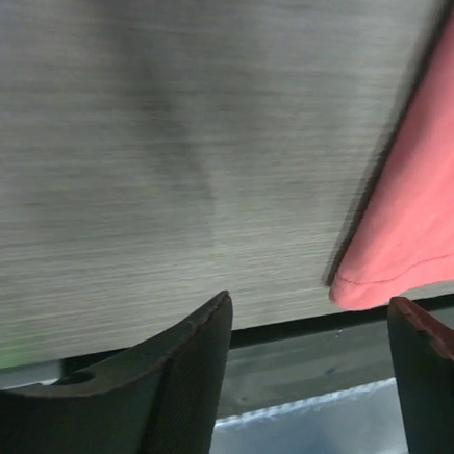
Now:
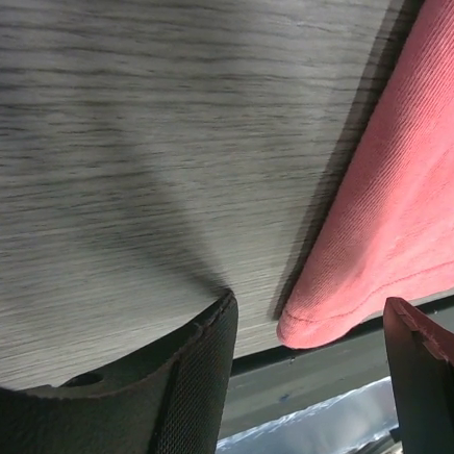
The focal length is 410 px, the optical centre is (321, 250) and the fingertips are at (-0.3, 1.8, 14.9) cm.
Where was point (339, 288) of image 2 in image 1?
[383, 255]
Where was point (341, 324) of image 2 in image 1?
[383, 291]
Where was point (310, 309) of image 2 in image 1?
[358, 271]
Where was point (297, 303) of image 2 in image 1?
[347, 266]
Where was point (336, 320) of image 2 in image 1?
[380, 285]
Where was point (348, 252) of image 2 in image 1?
[389, 219]
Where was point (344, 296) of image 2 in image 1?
[387, 263]
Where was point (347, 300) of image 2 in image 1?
[389, 268]
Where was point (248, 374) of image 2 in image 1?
[301, 339]
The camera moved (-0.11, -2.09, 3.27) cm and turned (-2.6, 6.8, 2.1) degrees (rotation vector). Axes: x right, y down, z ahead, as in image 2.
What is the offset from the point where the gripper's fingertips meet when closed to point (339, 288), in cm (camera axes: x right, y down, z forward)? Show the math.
In image 1: (383, 255)
Lens distortion: small
With the camera's turn undone = (383, 255) rotated by (2.6, -6.8, -2.1) degrees = (334, 235)
Parallax in y = 235 - 288 = -53 px
Pixels from centre = 235 - 250 = -15 px
Depth = (focal length * move down - pixels from centre * move ahead) / parallax = (410 * (-2.09) - (-15) * 3.27) / (-53) = (-856.9 - (-49.05)) / (-53) = -807.85 / (-53) = 15.2 cm
Right of the camera = (x - centre x) * depth / focal length = (339 - 321) * 15.2 / 410 = 0.7 cm
Down from the camera = (y - centre y) * depth / focal length = (288 - 250) * 15.2 / 410 = 1.4 cm
From the fingertips = (right, down, depth) - fingertips = (0.7, 1.4, 15.2) - (-0.3, 1.8, 14.9) = (1.0, -0.4, 0.3) cm
Would the fingertips close on that exact spot? yes
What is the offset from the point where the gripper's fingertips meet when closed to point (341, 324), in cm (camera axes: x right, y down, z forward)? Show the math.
In image 1: (383, 291)
Lens distortion: small
With the camera's turn undone = (383, 291) rotated by (2.6, -6.8, -2.1) degrees = (335, 271)
Parallax in y = 271 - 324 = -53 px
Pixels from centre = 271 - 250 = 21 px
Depth = (focal length * move down - pixels from centre * move ahead) / parallax = (410 * (-2.09) - 21 * 3.27) / (-53) = (-856.9 - 68.67) / (-53) = -925.57 / (-53) = 17.5 cm
Right of the camera = (x - centre x) * depth / focal length = (341 - 321) * 17.5 / 410 = 0.9 cm
Down from the camera = (y - centre y) * depth / focal length = (324 - 250) * 17.5 / 410 = 3.2 cm
From the fingertips = (right, down, depth) - fingertips = (0.9, 3.2, 17.5) - (-0.3, 1.8, 14.9) = (1.2, 1.4, 2.6) cm
Would the fingertips close on that exact spot? no
